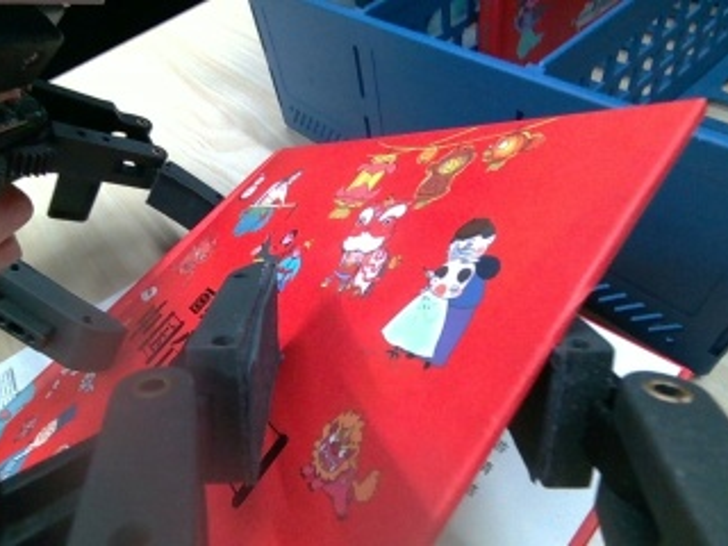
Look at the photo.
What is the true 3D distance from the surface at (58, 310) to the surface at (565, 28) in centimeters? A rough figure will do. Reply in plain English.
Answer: My estimate is 29 cm.
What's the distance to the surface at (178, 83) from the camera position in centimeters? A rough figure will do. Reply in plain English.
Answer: Its depth is about 37 cm.
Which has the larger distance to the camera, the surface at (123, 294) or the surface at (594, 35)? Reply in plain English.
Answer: That would be the surface at (123, 294).
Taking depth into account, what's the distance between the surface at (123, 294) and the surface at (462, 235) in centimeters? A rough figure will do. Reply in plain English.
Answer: 19 cm or so.
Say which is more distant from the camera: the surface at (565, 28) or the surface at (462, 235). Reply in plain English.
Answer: The surface at (565, 28) is farther.
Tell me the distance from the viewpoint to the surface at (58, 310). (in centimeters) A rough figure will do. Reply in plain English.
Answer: Looks like 14 cm.
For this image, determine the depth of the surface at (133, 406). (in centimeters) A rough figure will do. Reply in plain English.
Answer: That's 6 cm.
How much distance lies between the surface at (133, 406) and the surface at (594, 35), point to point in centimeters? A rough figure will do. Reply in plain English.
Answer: roughly 18 cm
